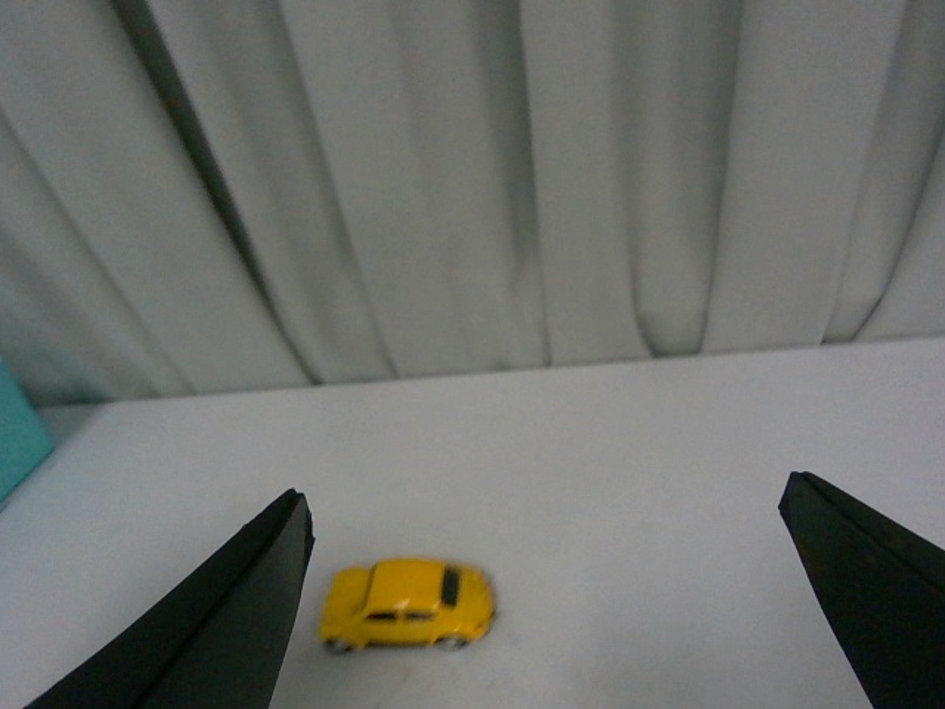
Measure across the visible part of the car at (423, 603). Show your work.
Actual size ~ 9.6 cm
Edges: (324, 607), (492, 601)
Size in the image = sqrt((492 - 324)**2 + (607 - 601)**2) = 168 px
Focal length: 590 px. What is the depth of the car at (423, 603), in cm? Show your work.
Distance from the camera = focal length * actual size / size in the image = 590 * 9.6 / 168 = 33.7 cm
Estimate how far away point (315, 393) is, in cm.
55.7
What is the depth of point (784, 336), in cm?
48.9
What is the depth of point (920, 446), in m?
0.38
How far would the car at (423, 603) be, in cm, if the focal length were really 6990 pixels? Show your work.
Distance from the camera = focal length * actual size / size in the image = 6990 * 9.6 / 168 = 399.4 cm
